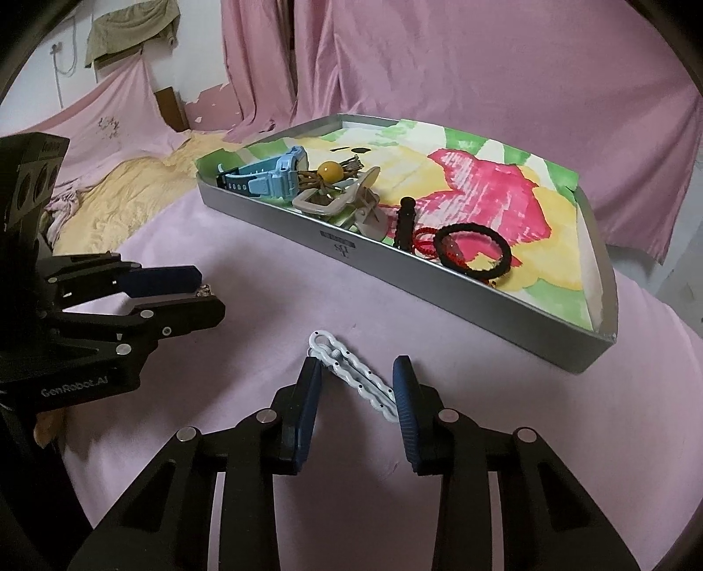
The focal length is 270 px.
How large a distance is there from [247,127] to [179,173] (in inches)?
21.64

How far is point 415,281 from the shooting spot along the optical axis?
5.43 inches

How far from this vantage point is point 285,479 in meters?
0.093

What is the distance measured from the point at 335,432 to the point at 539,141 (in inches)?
37.18

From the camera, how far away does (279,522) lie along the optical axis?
8.0 centimetres

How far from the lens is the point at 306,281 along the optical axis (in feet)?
0.534

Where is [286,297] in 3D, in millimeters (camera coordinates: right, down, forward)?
(-39, 1, 155)

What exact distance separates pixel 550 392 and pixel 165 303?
0.675ft

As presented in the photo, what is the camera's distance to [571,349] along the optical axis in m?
0.103

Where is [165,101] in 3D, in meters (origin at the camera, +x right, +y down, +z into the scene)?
(-1.574, -1.637, 1.391)

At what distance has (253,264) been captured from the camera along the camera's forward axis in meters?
0.173

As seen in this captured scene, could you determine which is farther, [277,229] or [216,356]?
[277,229]

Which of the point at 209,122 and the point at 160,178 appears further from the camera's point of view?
the point at 209,122

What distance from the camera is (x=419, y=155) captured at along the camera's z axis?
0.924 feet

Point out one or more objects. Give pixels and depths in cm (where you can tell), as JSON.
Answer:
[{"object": "white chain-shaped hair clip", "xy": [352, 374]}, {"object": "trinket", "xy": [204, 290]}, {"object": "tray", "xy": [440, 286], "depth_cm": 13.0}, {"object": "red cord", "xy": [424, 242]}]

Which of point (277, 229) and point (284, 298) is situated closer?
point (284, 298)

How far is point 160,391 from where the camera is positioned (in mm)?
115

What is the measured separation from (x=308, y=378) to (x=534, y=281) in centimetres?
15.8
